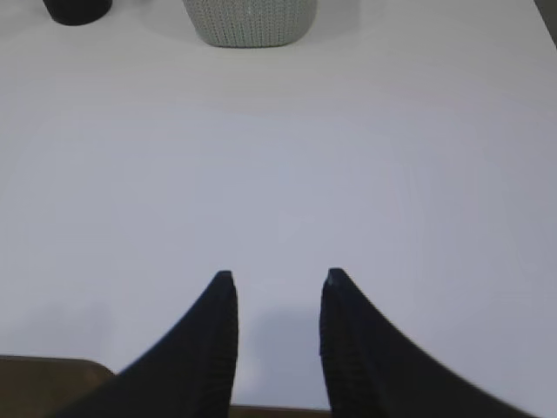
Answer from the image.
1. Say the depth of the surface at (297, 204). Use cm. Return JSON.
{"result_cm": 38.8}
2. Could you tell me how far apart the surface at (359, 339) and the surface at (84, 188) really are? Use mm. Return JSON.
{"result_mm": 379}
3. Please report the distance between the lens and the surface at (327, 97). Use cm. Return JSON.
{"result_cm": 46.1}
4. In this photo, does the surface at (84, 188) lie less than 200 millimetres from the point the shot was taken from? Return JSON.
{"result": false}
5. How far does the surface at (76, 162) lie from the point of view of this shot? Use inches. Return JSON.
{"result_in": 16.6}
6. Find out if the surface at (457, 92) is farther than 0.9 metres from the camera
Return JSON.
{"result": false}
